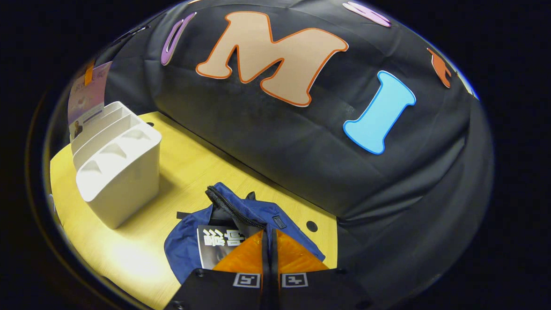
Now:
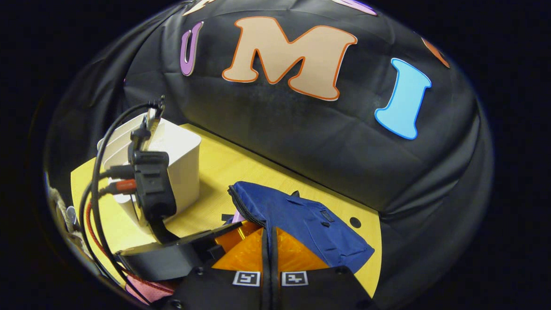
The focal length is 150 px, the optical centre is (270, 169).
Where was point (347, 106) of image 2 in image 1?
[316, 113]
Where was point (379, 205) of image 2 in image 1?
[338, 211]
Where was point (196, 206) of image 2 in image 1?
[156, 202]
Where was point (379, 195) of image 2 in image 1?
[338, 201]
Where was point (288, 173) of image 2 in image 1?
[250, 172]
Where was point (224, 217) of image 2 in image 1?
[179, 214]
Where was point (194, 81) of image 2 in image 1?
[169, 71]
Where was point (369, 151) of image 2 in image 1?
[331, 160]
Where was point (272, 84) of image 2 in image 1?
[243, 84]
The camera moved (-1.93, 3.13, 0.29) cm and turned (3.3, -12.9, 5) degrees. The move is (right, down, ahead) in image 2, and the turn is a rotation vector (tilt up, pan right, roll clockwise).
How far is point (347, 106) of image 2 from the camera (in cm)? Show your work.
In image 1: (316, 113)
Lens distortion: too large to triangulate
Depth ≈ 31.8 cm
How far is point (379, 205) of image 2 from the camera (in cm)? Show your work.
In image 1: (338, 211)
Lens distortion: too large to triangulate
Depth ≈ 44.2 cm
